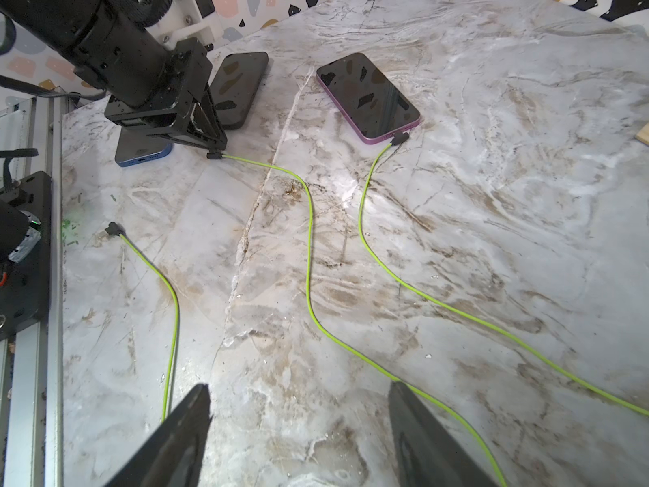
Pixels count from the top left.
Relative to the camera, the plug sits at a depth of 29.2 centimeters.
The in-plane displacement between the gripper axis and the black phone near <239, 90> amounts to 8.6 centimeters to the left and 9.4 centimeters up.
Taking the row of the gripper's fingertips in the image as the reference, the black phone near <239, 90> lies above it.
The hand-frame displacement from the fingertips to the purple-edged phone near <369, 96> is 8.0 centimeters to the right, 8.7 centimeters up and 30.3 centimeters forward.
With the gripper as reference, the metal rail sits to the left.
